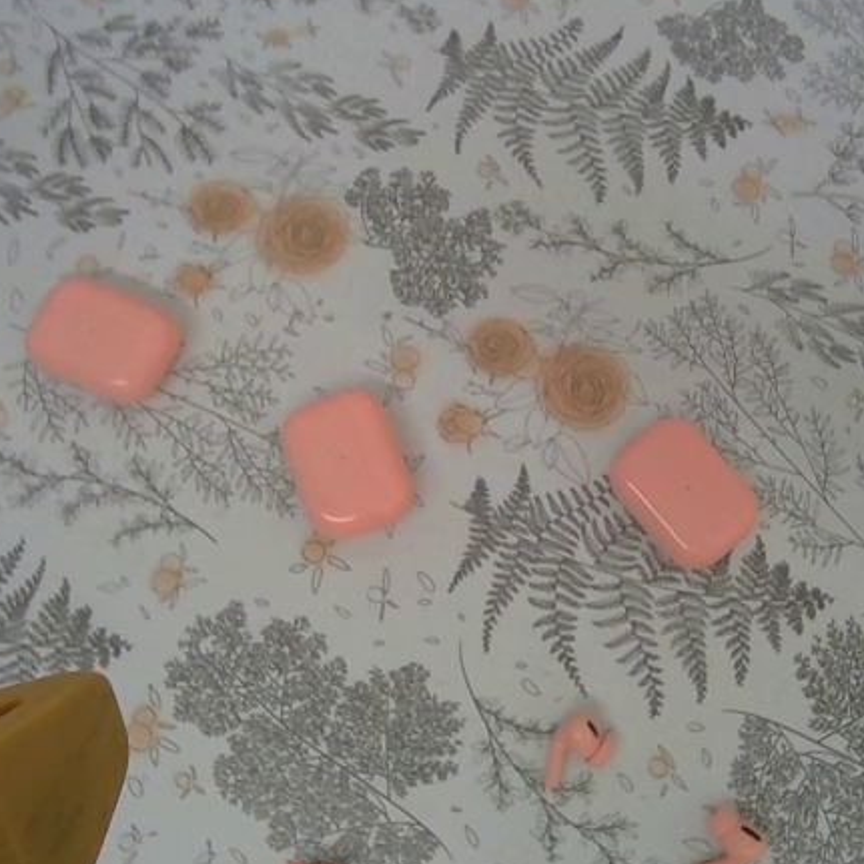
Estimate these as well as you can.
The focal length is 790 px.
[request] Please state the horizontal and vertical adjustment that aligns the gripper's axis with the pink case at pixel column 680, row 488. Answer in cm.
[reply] Right 6.6 centimeters, down 9.1 centimeters.
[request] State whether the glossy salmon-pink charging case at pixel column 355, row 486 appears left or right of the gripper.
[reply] Left.
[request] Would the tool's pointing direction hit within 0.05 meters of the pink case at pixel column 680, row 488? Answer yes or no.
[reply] No.
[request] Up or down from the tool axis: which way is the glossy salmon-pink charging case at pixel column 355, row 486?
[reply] Down.
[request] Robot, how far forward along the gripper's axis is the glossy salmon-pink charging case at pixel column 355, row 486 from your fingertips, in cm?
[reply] 20.2 centimeters.
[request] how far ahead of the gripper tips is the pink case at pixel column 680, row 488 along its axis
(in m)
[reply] 0.205 meters.
